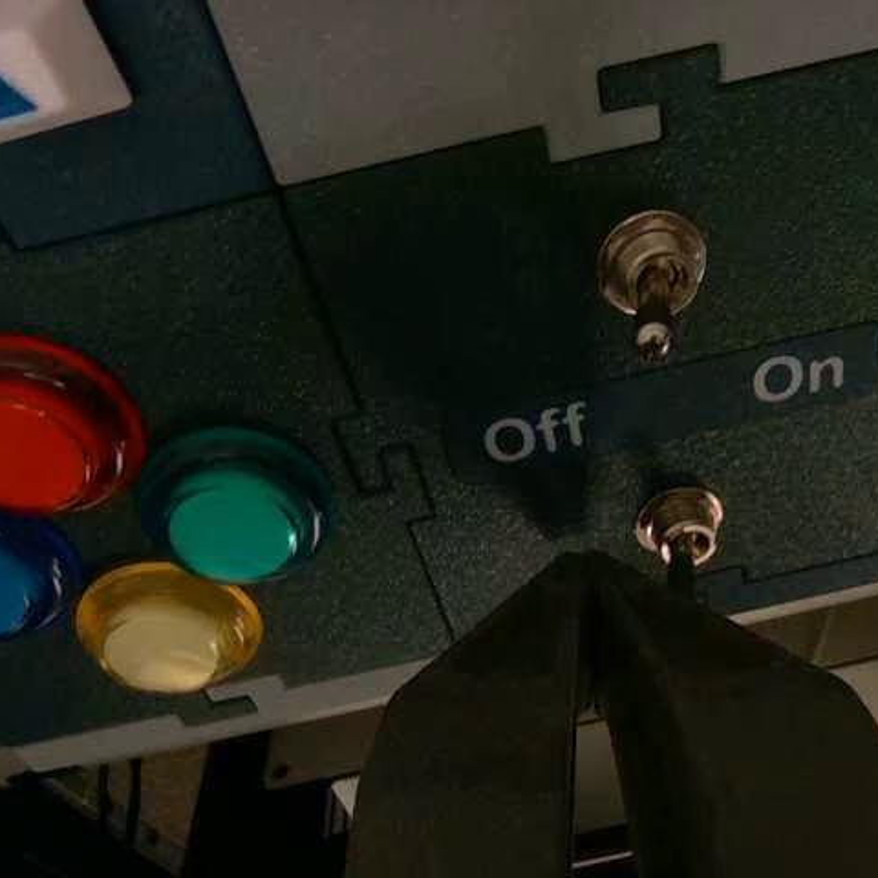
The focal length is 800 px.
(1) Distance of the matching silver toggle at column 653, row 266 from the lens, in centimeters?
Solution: The depth is 11.7 cm.
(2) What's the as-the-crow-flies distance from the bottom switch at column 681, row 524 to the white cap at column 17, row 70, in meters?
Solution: About 0.118 m.
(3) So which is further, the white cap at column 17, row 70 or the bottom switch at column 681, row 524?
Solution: My answer is the bottom switch.
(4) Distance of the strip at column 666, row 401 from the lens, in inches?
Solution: Roughly 5.5 in.
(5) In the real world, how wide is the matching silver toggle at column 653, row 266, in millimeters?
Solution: Just about 16 mm.
